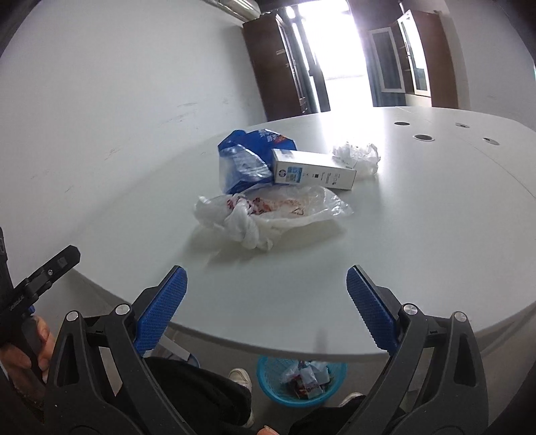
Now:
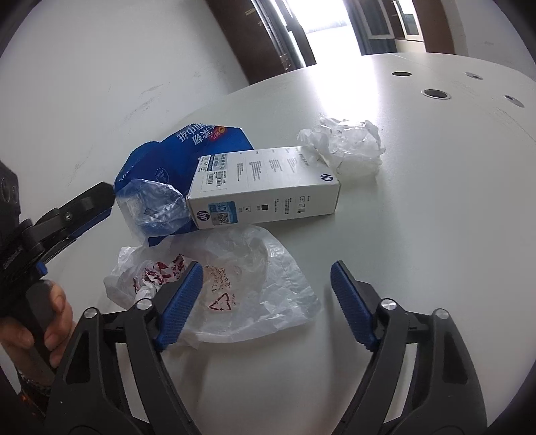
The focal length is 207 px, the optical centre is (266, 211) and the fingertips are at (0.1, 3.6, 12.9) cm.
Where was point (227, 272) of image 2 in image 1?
[298, 200]
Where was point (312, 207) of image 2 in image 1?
[340, 182]
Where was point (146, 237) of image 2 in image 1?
[240, 180]
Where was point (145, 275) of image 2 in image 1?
[238, 199]
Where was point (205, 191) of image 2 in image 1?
[286, 160]
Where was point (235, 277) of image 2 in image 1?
[303, 201]
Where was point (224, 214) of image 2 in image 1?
[294, 175]
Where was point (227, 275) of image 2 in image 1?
[299, 201]
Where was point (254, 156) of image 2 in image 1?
[306, 153]
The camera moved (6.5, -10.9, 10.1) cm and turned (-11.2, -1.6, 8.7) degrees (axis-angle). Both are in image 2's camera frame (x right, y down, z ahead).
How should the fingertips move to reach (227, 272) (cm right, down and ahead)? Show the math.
Match in image 1: (298, 200)
Lens distortion: small
Without the rotation = (298, 200) rotated by (11.2, 1.6, -8.7) degrees = (300, 153)
Shift in y = 153 - 272 = -119 px
Pixels from centre = 153 - 211 = -58 px
Depth = (focal length * move down - pixels from centre * move ahead) / shift = (207 * (-10.9) - (-58) * 10.1) / (-119) = (-2256.3 - (-585.8)) / (-119) = -1670.5 / (-119) = 14.0 cm
Right of the camera ≈ -2.8 cm
Down from the camera ≈ 4.3 cm
Offset = (right, down, depth) - fingertips = (-2.8, 4.3, 14.0) - (0.1, 3.6, 12.9) = (-2.9, 0.7, 1.1) cm
If I closed now, would that point be between the fingertips? maybe
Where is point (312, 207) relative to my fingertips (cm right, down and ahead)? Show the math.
Match in image 1: (340, 182)
Lens distortion: small
Without the rotation = (340, 182) rotated by (11.2, 1.6, -8.7) degrees = (342, 126)
Shift in y = 126 - 207 = -81 px
Pixels from centre = 126 - 211 = -85 px
Depth = (focal length * move down - pixels from centre * move ahead) / shift = (207 * (-10.9) - (-85) * 10.1) / (-81) = (-2256.3 - (-858.5)) / (-81) = -1397.8 / (-81) = 17.3 cm
Right of the camera = (x - centre x) * depth / focal length = (312 - 266) * 17.3 / 207 = 3.8 cm
Down from the camera = (y - centre y) * depth / focal length = (207 - 211) * 17.3 / 207 = -0.3 cm
Offset = (right, down, depth) - fingertips = (3.8, -0.3, 17.3) - (0.1, 3.6, 12.9) = (3.7, -3.9, 4.4) cm
If I closed now, would that point be between the fingertips? no
